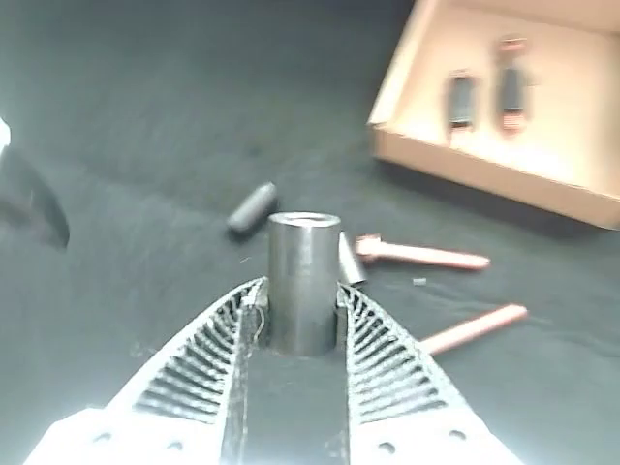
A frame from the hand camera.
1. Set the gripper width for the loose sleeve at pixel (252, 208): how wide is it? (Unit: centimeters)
2.0 centimeters.
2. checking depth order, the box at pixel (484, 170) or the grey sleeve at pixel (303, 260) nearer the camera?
The grey sleeve.
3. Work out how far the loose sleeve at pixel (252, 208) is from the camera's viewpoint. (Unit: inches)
12.1 inches.
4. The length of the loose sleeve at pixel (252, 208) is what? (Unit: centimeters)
4.5 centimeters.
